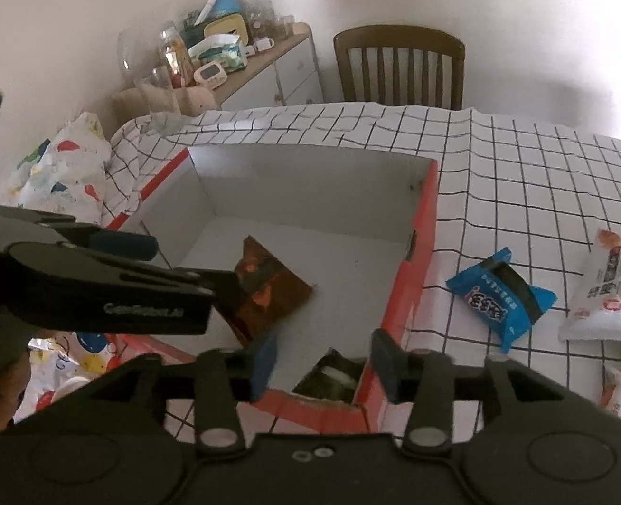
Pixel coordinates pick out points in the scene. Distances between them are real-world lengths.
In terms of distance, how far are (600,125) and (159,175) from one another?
4.441 feet

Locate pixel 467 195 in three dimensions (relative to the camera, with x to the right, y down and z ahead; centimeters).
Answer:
(18.4, -6.8, 38.3)

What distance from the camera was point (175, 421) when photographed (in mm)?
267

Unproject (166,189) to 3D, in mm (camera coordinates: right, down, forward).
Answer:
(-157, -68, 358)

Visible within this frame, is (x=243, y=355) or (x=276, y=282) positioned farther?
(x=276, y=282)

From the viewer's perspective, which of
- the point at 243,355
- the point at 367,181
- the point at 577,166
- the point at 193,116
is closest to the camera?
the point at 243,355

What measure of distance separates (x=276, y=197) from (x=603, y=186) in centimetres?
43.3

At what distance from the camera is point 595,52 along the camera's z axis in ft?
2.333

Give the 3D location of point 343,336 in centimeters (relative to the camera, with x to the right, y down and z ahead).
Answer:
(2.8, 7.2, 29.5)

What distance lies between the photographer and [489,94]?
3.302 ft

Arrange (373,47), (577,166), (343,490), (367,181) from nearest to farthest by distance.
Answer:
(343,490)
(367,181)
(577,166)
(373,47)

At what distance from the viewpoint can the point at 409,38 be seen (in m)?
0.928

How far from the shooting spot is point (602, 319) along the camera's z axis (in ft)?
0.697

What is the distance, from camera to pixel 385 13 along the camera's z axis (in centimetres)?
93.6

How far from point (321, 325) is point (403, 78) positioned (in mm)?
1037

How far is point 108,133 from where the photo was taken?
0.800m

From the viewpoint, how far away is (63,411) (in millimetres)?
55

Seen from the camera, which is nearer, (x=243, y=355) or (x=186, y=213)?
(x=243, y=355)

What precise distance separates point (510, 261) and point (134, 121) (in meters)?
0.737

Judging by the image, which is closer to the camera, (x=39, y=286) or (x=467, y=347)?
(x=39, y=286)

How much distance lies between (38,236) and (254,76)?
0.816 m

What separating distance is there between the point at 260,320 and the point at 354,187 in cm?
14.9

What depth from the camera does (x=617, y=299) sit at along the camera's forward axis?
8.09 inches
